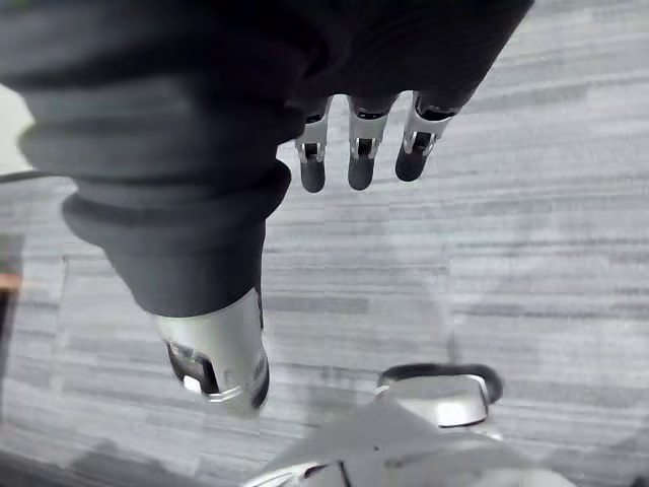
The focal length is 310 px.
* **the point at (479, 235) camera distance:** 0.532m.
* **the point at (99, 340) depth value:** 0.745m.
* **excess range of the point at (96, 439) relative to the point at (634, 82):** 0.183m.
* **the point at (621, 79) z-depth:** 0.513m.
* **the point at (274, 94) depth:** 0.052m.
* **depth of the point at (423, 46):** 0.065m.
